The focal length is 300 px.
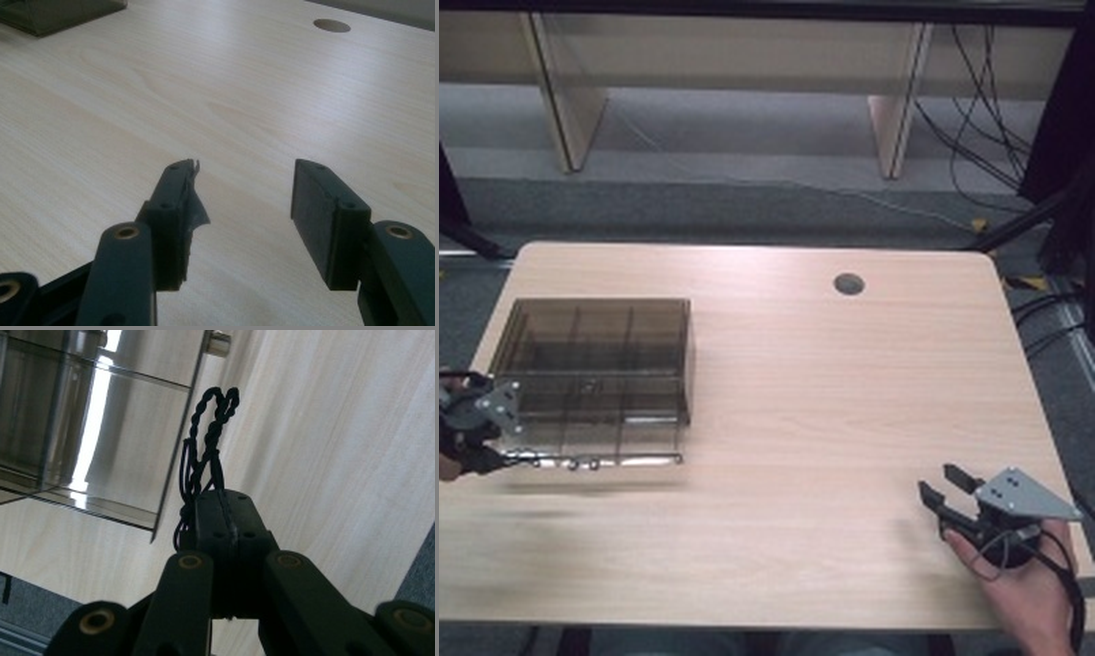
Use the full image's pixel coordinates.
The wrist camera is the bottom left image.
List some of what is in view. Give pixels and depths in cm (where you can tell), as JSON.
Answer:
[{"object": "black twisted cord", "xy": [212, 432]}, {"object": "box", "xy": [11, 417], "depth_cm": 19.7}]

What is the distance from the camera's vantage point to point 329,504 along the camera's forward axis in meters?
0.198

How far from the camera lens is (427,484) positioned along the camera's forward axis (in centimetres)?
19.2

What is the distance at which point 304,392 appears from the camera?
185 millimetres

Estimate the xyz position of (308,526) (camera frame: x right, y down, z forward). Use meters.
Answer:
(0.061, 0.022, 0.201)

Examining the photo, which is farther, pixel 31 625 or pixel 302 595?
pixel 31 625

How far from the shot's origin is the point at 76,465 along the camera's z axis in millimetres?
202

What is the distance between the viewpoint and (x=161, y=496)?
0.666ft

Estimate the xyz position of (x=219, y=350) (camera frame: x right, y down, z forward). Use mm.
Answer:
(1, -67, 139)

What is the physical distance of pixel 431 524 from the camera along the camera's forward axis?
19.7cm

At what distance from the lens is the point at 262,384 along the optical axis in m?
0.186

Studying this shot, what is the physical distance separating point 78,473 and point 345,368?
0.187 m

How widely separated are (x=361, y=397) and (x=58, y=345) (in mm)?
195

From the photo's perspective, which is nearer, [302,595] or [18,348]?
[302,595]

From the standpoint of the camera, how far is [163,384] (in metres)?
0.189

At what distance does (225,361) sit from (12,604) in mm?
1287
